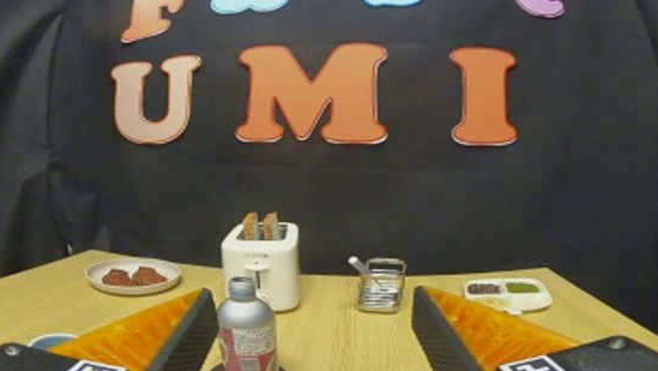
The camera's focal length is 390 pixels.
Operator: From the camera's viewpoint, is the silver bottle at (247, 335) closer in than the spot at pixel (212, 256)?
Robot: yes
Operator: how about the spot at pixel (580, 203), is it farther than 200cm from the camera
Robot: no
Operator: Tell me the distance from the viewpoint to the spot at pixel (427, 261).
Robot: 96.2cm
Operator: Would you say the spot at pixel (387, 237) sits under 60cm away from the camera?
Robot: no
Operator: How far from the camera would you say the spot at pixel (356, 96) is?
Robot: 93.2cm
